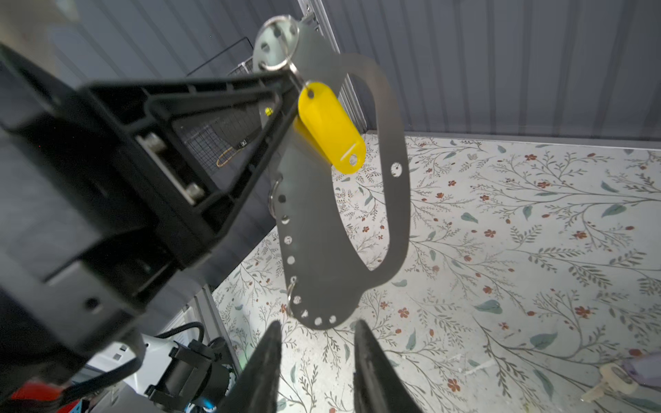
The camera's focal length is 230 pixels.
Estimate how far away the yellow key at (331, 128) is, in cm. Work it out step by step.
Real size ≈ 2.3 cm
Edges: (312, 141), (348, 117)
Apparent size = √((348 - 312)² + (141 - 117)²) = 43 px
Distance = focal length · real size / apparent size = 230 · 2.3 / 43 = 12.3 cm
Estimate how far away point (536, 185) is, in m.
0.422
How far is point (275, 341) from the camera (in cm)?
8.2
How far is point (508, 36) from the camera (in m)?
0.439
